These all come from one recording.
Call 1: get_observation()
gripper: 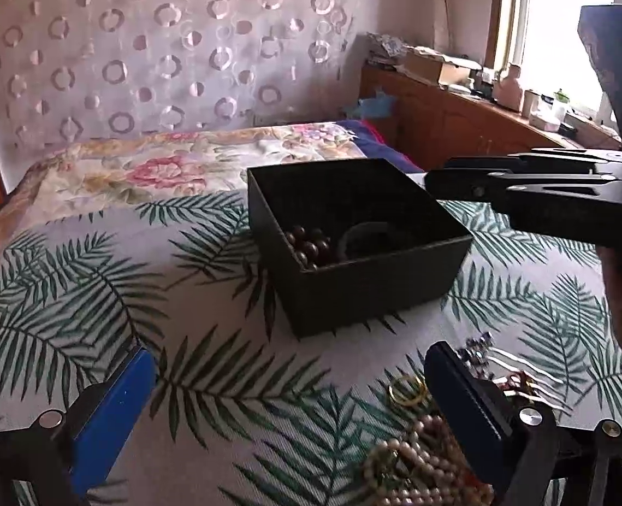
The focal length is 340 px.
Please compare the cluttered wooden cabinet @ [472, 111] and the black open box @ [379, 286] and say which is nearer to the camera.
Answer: the black open box
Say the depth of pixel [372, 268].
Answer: ~7.4 in
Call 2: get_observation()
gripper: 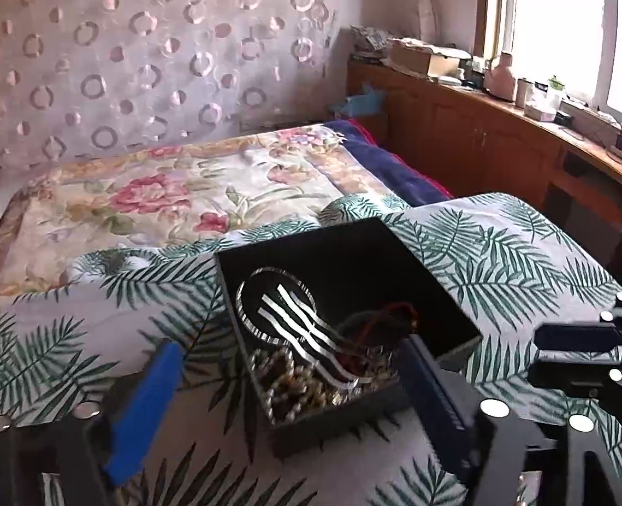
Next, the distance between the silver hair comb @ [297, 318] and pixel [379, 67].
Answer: ~77.1 in
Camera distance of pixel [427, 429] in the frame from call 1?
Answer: ~6.3 in
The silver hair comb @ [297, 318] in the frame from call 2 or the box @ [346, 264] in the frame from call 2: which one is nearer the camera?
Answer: the silver hair comb
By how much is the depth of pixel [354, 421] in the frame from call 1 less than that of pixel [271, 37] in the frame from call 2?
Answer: 60.2 in
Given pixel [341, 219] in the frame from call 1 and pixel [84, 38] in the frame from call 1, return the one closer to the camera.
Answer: pixel [341, 219] in the frame from call 1
